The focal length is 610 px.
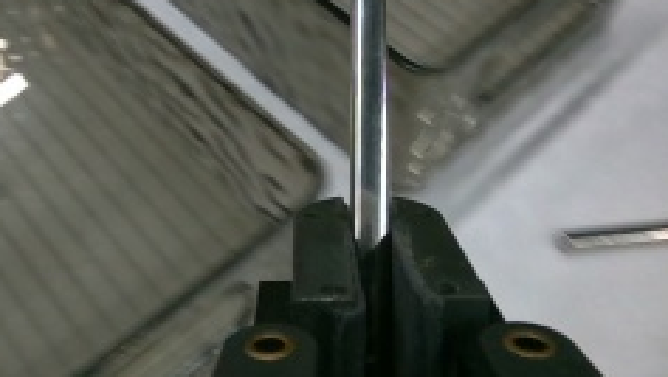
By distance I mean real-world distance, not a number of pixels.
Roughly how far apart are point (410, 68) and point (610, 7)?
0.145 meters

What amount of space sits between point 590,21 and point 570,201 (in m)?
0.085

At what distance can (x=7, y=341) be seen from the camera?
0.218 meters

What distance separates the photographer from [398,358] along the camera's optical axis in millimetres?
88

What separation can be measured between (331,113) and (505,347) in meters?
0.185

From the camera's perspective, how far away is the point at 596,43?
29.5cm

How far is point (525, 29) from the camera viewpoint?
211mm

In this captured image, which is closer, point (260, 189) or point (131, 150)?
point (260, 189)

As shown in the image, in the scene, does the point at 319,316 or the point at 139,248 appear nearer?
the point at 319,316

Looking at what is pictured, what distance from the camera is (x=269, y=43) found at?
0.251 meters

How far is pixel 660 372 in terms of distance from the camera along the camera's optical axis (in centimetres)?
21.7

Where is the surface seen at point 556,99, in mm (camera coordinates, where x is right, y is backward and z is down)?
(99, -278, -40)

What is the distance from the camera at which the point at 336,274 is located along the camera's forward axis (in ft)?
0.281

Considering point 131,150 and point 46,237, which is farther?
point 131,150

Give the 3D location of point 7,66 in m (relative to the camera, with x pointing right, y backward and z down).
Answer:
(-0.155, -0.284, -0.058)

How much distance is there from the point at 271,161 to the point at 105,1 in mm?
93

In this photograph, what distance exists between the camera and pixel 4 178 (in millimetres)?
253
